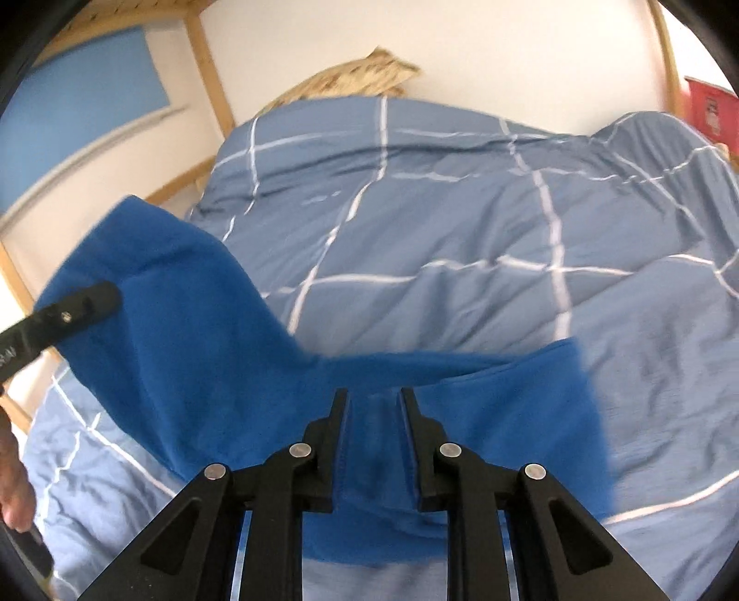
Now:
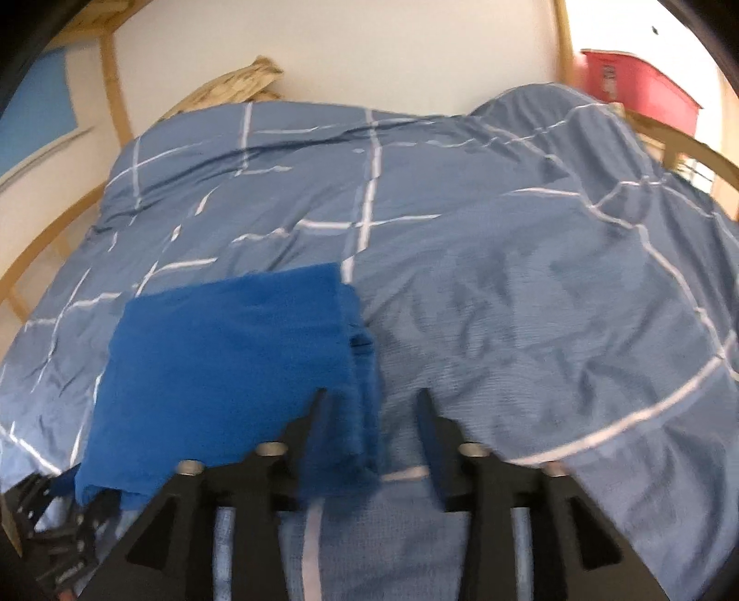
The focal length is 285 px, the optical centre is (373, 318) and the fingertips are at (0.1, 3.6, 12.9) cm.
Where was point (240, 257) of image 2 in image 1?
[449, 292]
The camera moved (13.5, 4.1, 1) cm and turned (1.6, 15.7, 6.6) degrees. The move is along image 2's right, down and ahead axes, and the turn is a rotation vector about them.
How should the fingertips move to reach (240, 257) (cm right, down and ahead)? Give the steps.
Same point in image 1: (449, 292)
Lens distortion: too large to triangulate
Depth ≈ 27.8 cm
Right of the camera ≈ -14.3 cm
Down from the camera ≈ -6.5 cm
Offset = (right, down, depth) - fingertips = (-14.3, -6.5, 27.8) - (0.1, 3.6, 12.9) = (-14.4, -10.1, 14.9) cm
Would closing now pinch that exact spot? no
